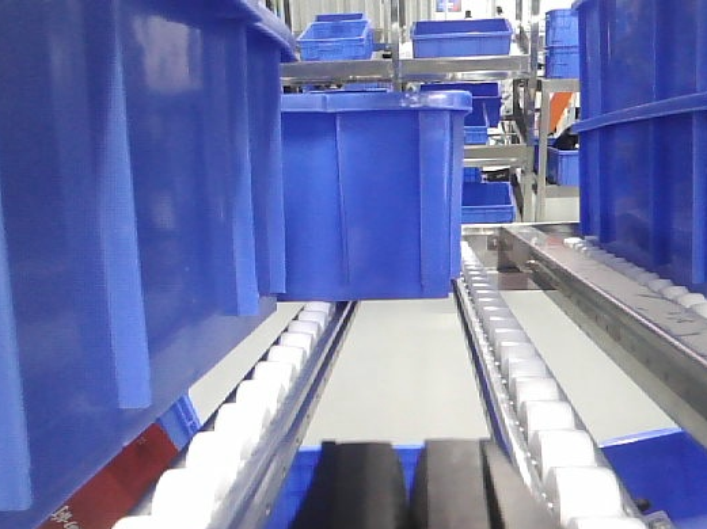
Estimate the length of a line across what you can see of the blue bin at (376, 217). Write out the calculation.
Actual size ≈ 16.9 cm
Opposite edges: (376, 94), (376, 297)
Apparent size = 297 − 94 = 203 px
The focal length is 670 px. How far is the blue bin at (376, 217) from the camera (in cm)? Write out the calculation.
Distance = focal length × actual size / apparent size = 670 × 16.9 / 203 = 55.8 cm
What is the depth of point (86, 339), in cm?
20.8
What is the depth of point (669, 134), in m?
0.615
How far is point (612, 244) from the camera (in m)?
0.800
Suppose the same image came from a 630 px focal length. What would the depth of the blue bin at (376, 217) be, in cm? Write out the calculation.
Distance = focal length × actual size / apparent size = 630 × 16.9 / 203 = 52.4 cm
